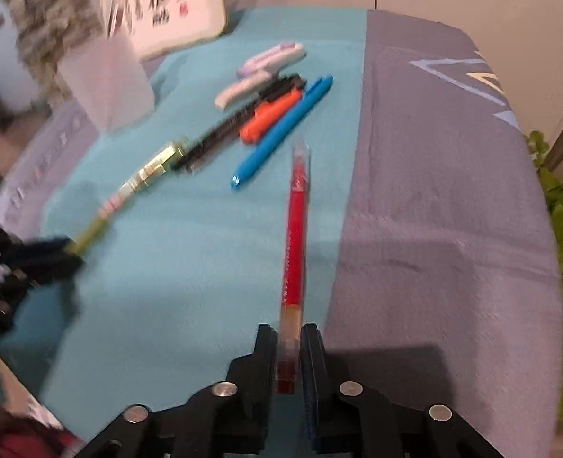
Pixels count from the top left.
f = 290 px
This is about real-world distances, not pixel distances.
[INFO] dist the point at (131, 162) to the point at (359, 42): 276 millimetres
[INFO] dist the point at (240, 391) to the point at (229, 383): 4 millimetres
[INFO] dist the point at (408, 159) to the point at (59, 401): 277 millimetres
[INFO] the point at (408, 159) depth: 179 millimetres
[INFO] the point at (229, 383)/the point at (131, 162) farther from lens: the point at (131, 162)
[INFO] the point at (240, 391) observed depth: 75 millimetres
